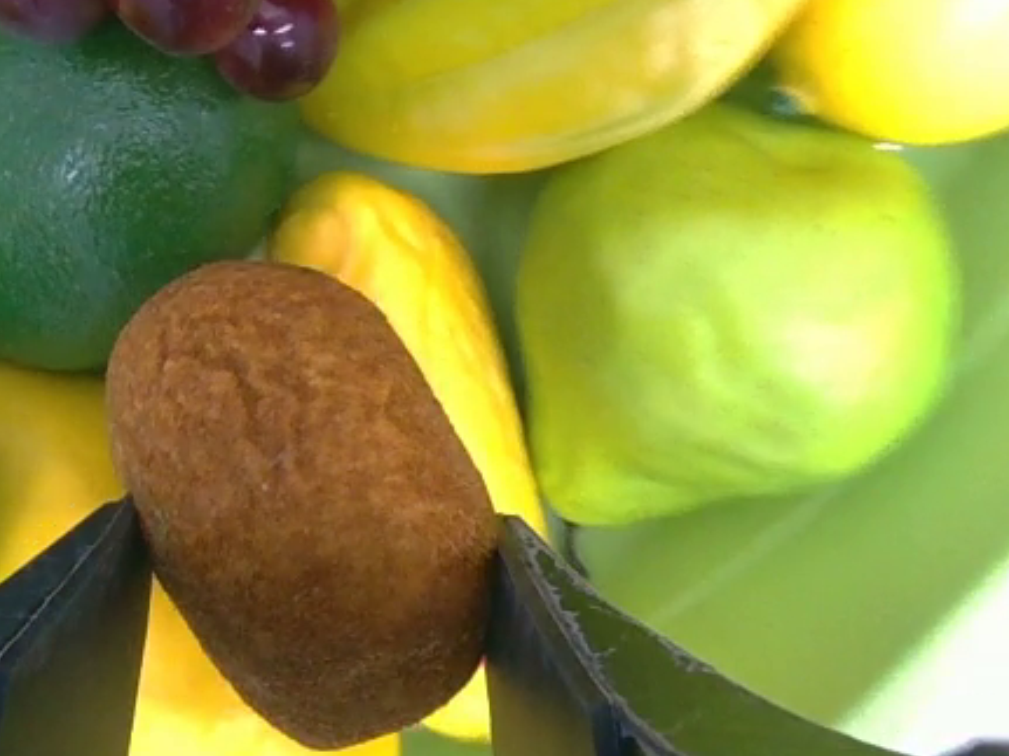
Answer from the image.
(1) Where in the image do you see a brown fuzzy oval fruit, and how far from the camera (in centimeters)?
Solution: [305, 495], 12.5 cm
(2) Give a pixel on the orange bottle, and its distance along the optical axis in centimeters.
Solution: No orange bottle visible
